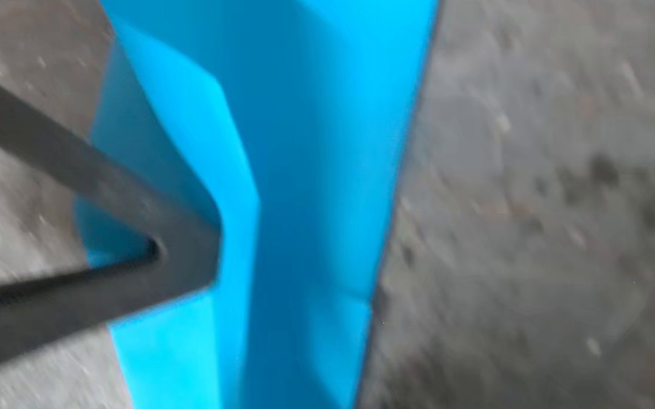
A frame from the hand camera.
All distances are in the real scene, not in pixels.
**So how far is point <620, 49> from point <495, 309>? Roughly is fine. Reply in plain English.**
approx 0.05 m

**Along the viewing direction, how far away is point <348, 277>? Roughly is fine. Reply in plain English.**
The depth is 0.12 m.

**distance camera point <620, 49>
Roughly is fine. Reply in plain English.**
I'd estimate 0.11 m.

**How far back from the lens is point <161, 375>? Roughly is fine. Reply in plain English.**
Point <161, 375> sits about 0.13 m away.

**If I'm looking through this camera, how far away is point <495, 309>? Roughly is fine. Reply in plain English.**
It's roughly 0.11 m from the lens.

**How much distance separates the camera from point <548, 312>? Roughly is fine. Reply in plain English.**
Roughly 0.11 m from the viewpoint.

